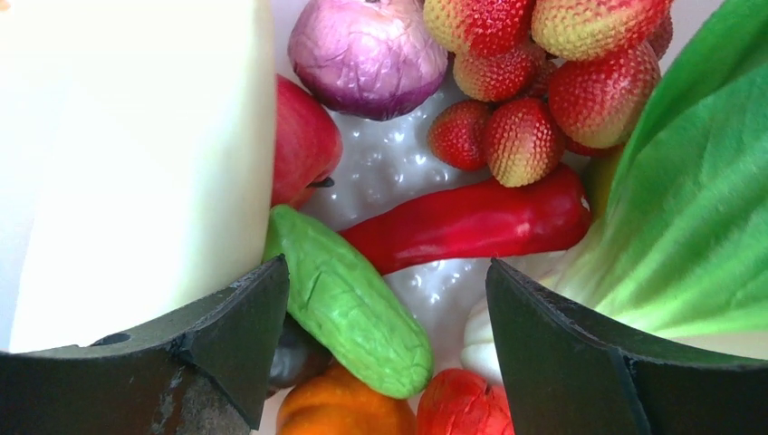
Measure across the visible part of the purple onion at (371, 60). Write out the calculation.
True span ≈ 7.0 cm
Opposite edges: (290, 60), (447, 60)
Span in the image = 447 - 290 = 157 px
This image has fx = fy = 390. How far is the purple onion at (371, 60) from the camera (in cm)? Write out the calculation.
Depth = focal length · true span / span in the image = 390 · 7.0 / 157 = 17.4 cm
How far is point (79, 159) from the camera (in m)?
0.111
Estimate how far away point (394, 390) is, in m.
0.187
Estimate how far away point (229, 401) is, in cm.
9.3
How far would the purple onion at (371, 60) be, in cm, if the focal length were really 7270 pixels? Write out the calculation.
Depth = focal length · true span / span in the image = 7270 · 7.0 / 157 = 324.1 cm
